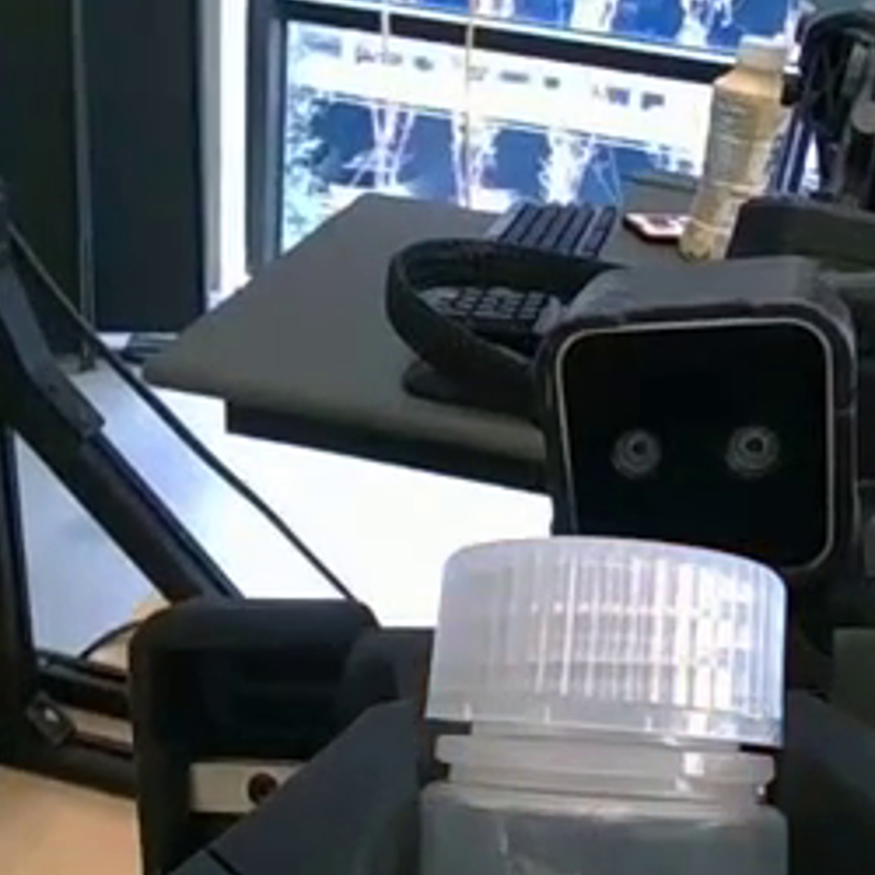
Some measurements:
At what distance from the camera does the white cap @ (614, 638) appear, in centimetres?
9.2cm.
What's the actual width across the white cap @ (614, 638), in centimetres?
1.6cm.
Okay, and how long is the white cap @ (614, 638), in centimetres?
3.0cm.
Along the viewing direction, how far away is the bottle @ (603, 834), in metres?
0.089m.
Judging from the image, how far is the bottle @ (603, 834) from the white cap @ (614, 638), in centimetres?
1.6cm.
